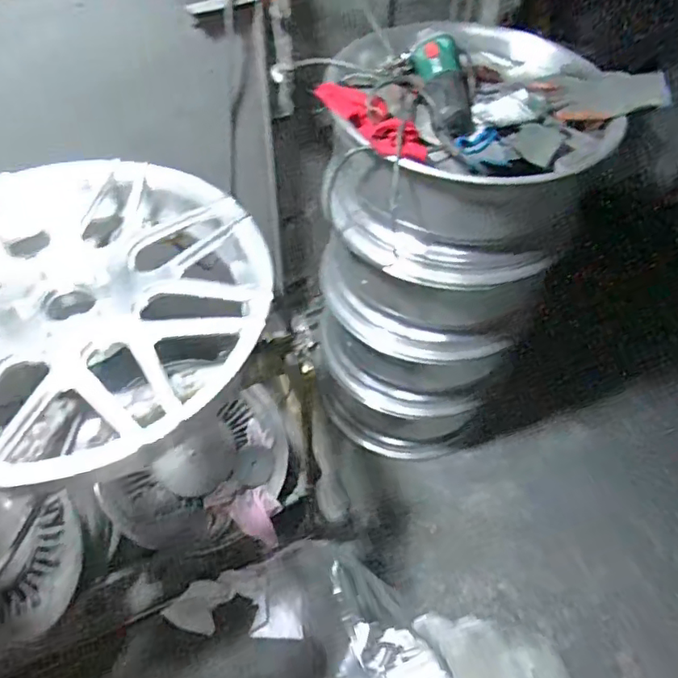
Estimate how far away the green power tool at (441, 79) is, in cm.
90.7
